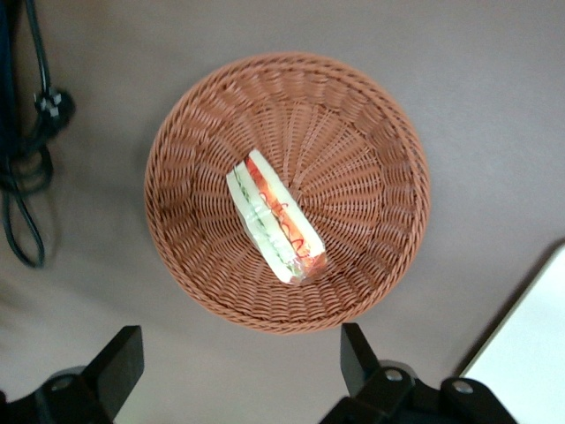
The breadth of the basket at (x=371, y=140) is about 28.9 centimeters.
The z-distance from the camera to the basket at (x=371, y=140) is 36.6 centimeters.
